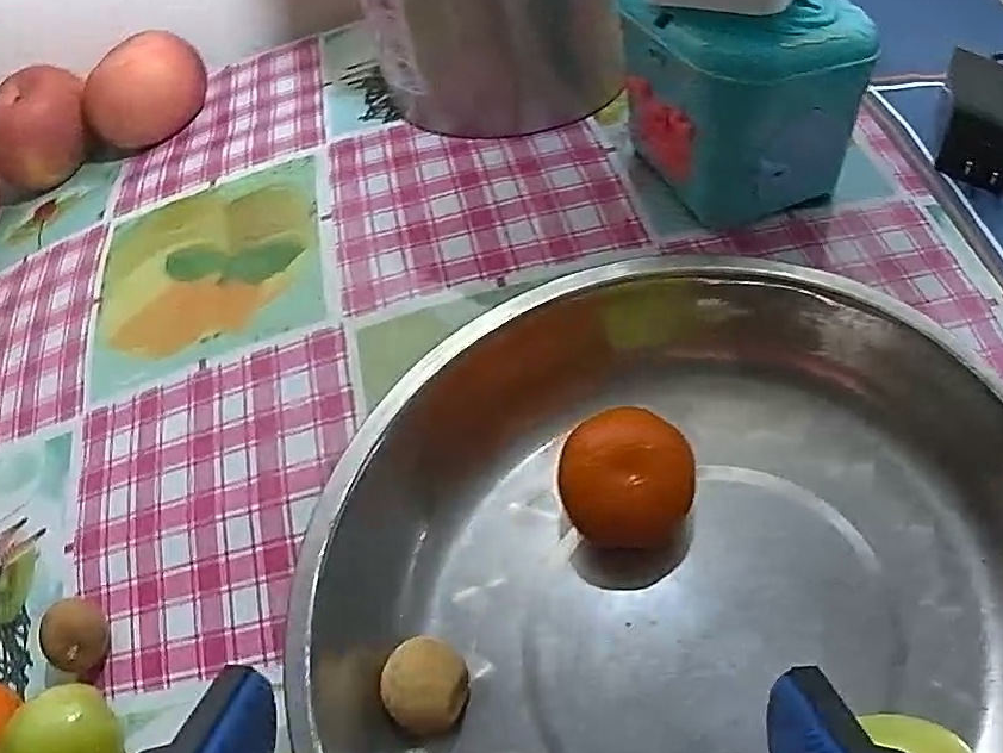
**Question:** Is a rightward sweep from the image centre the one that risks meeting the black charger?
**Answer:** yes

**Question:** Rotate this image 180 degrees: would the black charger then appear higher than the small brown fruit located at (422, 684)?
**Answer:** no

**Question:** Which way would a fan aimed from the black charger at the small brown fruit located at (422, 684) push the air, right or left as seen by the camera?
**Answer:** left

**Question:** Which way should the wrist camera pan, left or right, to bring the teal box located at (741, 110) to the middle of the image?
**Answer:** right

